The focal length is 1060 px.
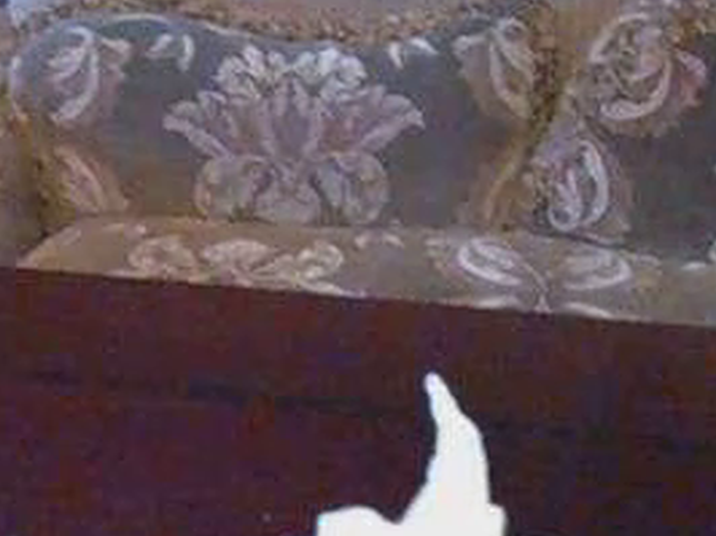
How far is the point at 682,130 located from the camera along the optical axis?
1251mm

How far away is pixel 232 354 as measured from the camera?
0.380 m

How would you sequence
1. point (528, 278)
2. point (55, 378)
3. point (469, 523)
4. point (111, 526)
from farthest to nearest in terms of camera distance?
point (528, 278), point (55, 378), point (111, 526), point (469, 523)

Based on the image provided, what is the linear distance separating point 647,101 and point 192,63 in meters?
0.544

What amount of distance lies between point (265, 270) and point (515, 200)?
329 millimetres

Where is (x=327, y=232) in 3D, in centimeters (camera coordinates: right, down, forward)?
(-4.1, -4.3, 132.2)

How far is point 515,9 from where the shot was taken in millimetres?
1338

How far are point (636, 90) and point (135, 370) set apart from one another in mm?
1002

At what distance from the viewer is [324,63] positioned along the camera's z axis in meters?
1.342

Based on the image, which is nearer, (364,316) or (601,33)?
(364,316)

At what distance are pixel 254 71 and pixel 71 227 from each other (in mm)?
312

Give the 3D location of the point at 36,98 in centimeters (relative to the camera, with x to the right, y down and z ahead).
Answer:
(-41.6, -22.0, 133.3)

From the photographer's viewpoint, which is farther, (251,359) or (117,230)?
(117,230)

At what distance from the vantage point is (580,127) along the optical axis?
1295mm

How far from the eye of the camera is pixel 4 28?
1523 millimetres

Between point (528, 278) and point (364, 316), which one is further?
point (528, 278)

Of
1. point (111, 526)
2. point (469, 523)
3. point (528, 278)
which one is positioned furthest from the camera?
point (528, 278)

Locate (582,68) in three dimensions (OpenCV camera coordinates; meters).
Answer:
(0.262, -0.236, 1.309)

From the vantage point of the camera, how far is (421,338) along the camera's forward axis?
15.43 inches

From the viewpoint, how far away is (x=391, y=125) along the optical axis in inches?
52.24

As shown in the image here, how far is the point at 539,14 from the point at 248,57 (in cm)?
36.1

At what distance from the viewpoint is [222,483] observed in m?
0.318

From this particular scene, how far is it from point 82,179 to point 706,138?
750mm
